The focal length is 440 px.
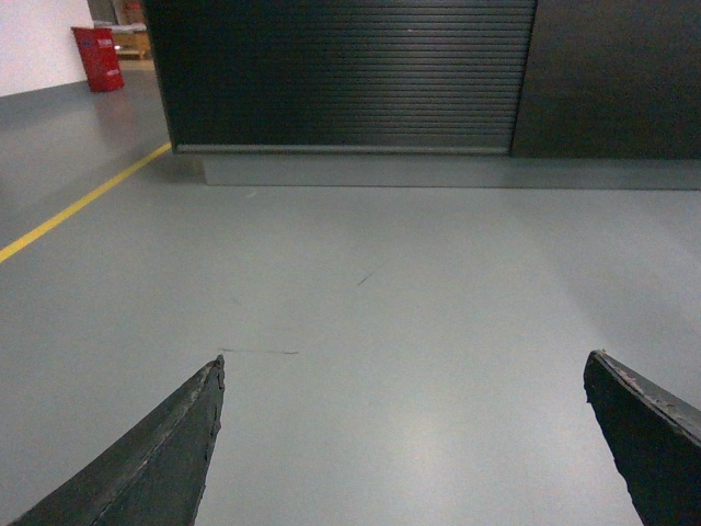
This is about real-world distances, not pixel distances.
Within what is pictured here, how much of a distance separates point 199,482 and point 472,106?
1727 mm

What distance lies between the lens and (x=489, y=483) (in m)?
0.72

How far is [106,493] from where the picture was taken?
0.210ft

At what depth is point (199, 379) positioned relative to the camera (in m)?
0.09

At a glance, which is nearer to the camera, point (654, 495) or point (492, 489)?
point (654, 495)

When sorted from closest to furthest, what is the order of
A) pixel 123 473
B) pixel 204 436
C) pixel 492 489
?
pixel 123 473 < pixel 204 436 < pixel 492 489

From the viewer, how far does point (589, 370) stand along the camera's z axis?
0.10 m

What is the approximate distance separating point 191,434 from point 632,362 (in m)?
1.10

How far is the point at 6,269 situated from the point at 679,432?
1.70 meters

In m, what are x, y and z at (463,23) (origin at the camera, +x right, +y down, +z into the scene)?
(0.351, -0.842, 1.483)

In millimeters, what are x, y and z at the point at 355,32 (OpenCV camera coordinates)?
(-16, -825, 1508)

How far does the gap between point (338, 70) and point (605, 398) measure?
5.475ft

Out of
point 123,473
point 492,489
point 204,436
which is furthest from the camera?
point 492,489

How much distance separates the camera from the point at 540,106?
5.272 feet

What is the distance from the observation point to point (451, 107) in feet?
5.34

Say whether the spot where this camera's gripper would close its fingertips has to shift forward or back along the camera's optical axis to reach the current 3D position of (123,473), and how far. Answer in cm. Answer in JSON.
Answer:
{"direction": "back", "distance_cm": 3.4}

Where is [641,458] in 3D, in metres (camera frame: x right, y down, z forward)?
(0.051, 0.034, 0.080)

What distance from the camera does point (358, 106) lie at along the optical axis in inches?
64.32

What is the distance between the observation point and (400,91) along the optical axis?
1603 millimetres

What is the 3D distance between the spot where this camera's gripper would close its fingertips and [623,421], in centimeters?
4.5

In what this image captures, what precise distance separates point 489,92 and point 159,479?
5.727 ft

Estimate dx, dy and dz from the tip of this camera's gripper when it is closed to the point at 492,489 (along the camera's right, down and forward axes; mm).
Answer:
(207, 333, 615)

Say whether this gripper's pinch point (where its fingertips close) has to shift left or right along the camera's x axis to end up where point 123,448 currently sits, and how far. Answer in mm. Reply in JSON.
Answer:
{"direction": "left", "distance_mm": 49}

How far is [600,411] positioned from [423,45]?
65.29 inches

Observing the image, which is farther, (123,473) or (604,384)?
(604,384)

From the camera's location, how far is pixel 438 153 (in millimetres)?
1721
